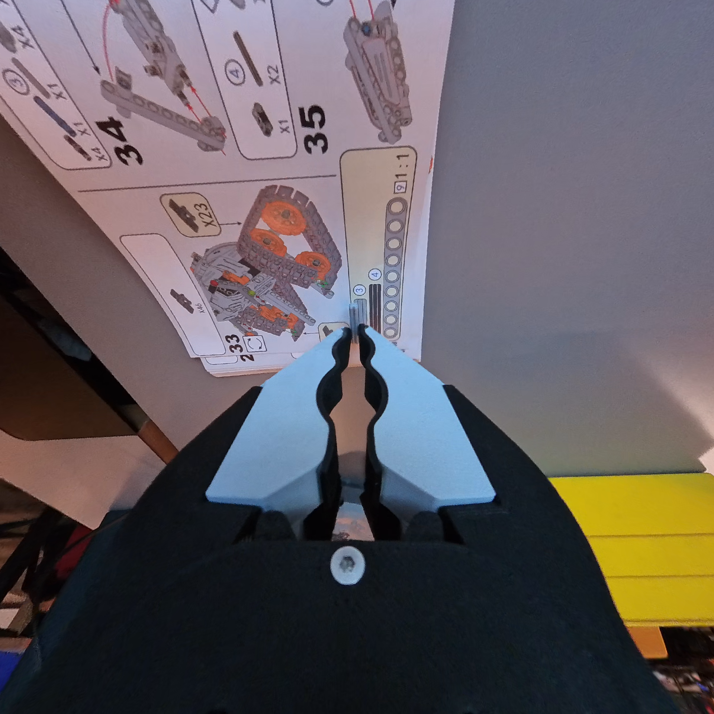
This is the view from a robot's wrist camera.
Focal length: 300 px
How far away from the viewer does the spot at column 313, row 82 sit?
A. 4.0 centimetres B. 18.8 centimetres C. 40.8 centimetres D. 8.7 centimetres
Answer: D
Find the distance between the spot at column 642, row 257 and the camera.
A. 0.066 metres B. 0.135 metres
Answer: B
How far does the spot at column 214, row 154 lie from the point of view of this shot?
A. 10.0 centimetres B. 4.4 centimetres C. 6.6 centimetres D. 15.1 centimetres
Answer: A
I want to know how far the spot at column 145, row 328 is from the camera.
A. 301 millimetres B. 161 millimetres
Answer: B
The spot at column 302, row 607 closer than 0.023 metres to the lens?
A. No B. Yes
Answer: A
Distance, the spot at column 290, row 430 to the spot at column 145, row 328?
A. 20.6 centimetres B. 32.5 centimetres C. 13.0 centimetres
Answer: C
